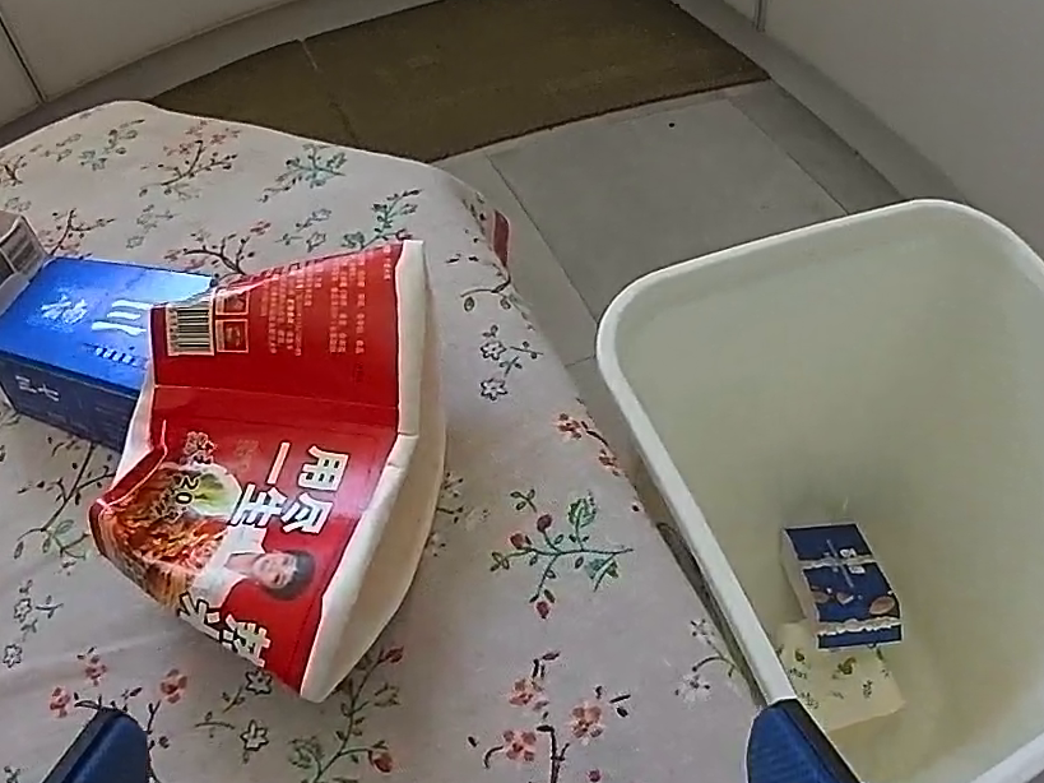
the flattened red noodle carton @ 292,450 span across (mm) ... 101
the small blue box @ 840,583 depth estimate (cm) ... 44
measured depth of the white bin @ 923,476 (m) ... 0.40
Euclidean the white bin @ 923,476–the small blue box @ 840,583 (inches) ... 3
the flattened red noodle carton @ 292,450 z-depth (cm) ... 24
